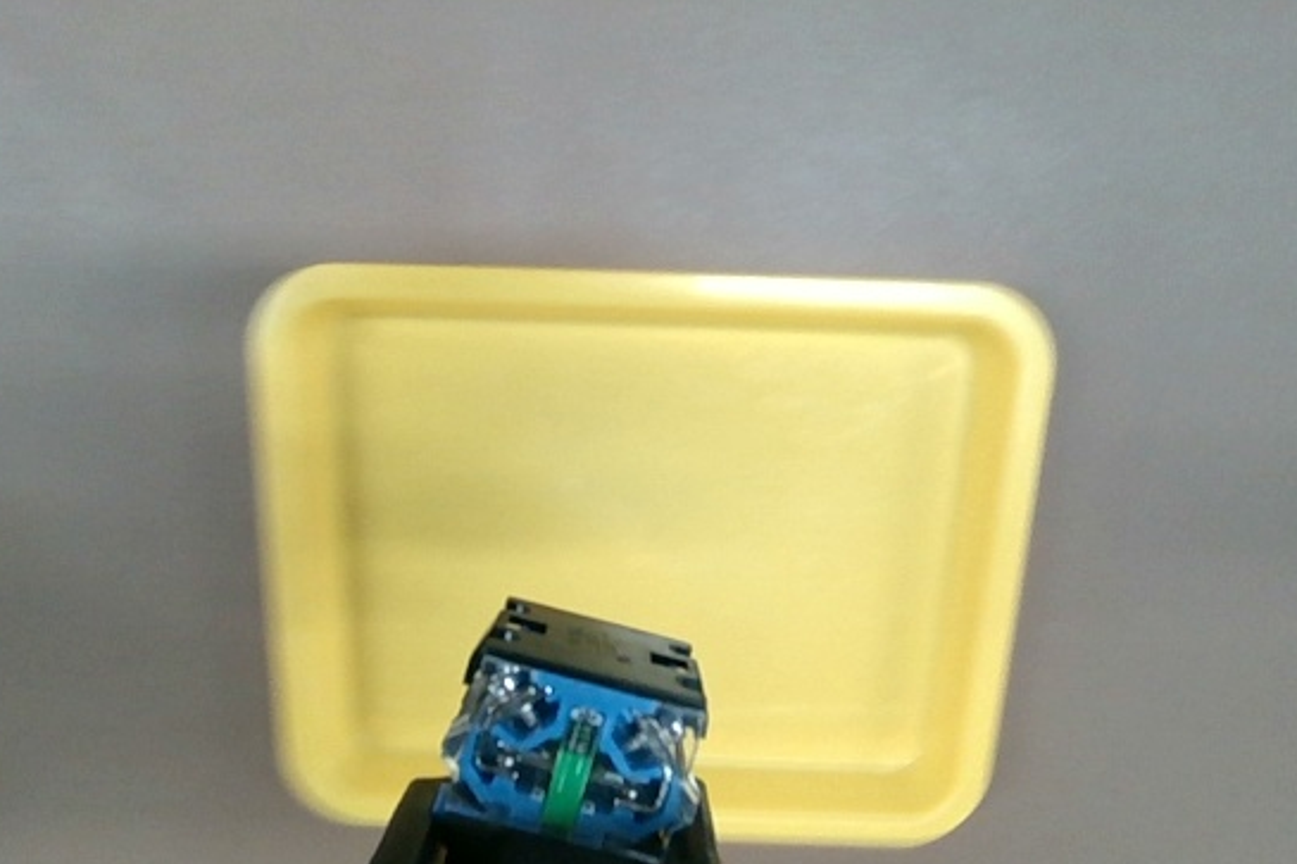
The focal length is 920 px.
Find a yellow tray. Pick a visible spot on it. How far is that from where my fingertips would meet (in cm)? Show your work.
Where the fingertips would meet: at (556, 827), depth ≈ 16.4 cm
Yellow tray: at (779, 474), depth ≈ 42.0 cm
Forward = object depth - fingertip depth = 42.0 - 16.4 = 25.6 cm
Right of the fingertips ≈ 8.5 cm
Down from the fingertips ≈ -6.7 cm
Straight-line distance = √(forward² + right² + down²) = √(25.6² + 8.5² + (-6.7)²) = 27.8 cm
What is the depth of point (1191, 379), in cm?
40.3
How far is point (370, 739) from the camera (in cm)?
46.2
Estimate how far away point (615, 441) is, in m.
0.418
